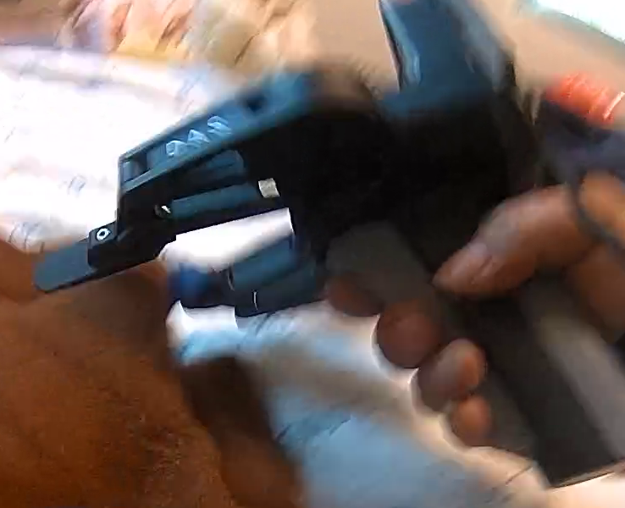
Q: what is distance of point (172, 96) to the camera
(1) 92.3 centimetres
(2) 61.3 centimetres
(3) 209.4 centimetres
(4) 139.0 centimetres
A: (2) 61.3 centimetres
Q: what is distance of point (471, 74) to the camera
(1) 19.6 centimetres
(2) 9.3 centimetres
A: (1) 19.6 centimetres
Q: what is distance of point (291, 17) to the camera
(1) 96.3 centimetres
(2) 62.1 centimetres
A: (1) 96.3 centimetres
